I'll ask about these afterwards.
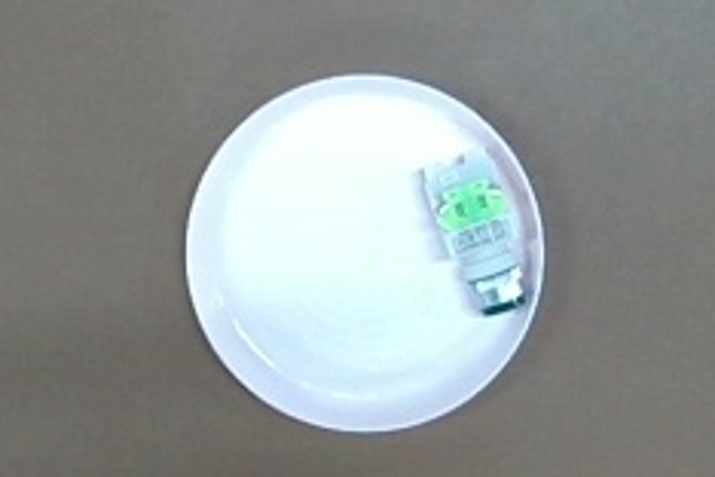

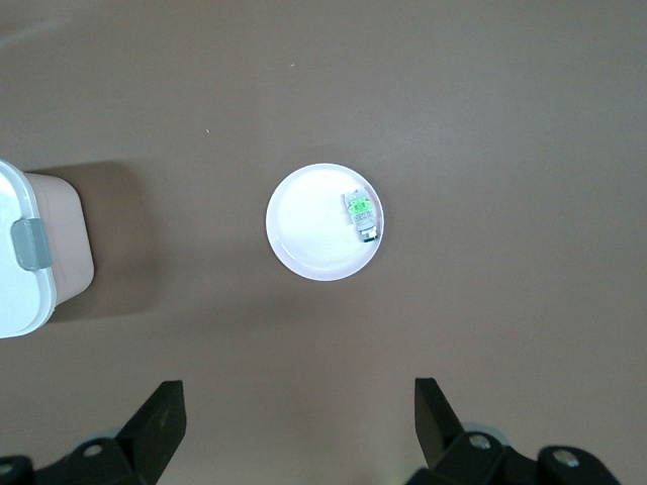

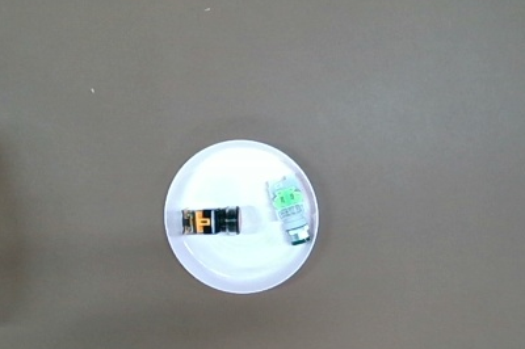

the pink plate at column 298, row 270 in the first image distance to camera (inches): 24.5
